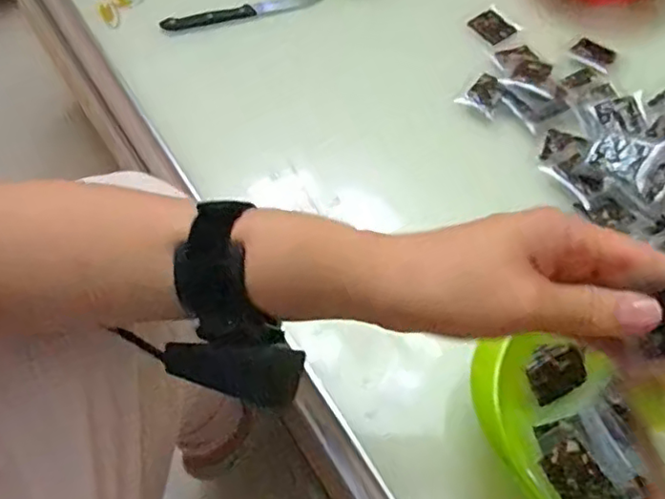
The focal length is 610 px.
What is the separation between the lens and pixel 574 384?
18.14 inches

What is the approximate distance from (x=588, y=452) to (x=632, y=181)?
9.75 inches

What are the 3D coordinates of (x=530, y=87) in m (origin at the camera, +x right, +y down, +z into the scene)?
(0.193, -0.160, 0.597)

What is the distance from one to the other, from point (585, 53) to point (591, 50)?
0.49 inches

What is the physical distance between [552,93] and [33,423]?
0.521m

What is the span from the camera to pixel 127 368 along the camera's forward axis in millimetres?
398

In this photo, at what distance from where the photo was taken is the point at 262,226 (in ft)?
0.947

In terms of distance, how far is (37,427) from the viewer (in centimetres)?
38.7

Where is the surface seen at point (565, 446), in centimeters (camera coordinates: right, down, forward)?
(15.4, 12.9, 42.0)

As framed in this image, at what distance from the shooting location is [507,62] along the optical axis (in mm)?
623

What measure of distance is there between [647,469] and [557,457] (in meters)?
0.053

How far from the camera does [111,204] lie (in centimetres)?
30.3

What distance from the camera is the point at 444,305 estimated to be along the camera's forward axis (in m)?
0.261

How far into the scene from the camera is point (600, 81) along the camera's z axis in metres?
0.618

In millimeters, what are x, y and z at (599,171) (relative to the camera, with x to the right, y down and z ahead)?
(237, -72, 551)

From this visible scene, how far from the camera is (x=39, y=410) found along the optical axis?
38.7 centimetres

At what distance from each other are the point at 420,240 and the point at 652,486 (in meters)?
0.257

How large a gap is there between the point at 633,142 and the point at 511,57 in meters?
0.151
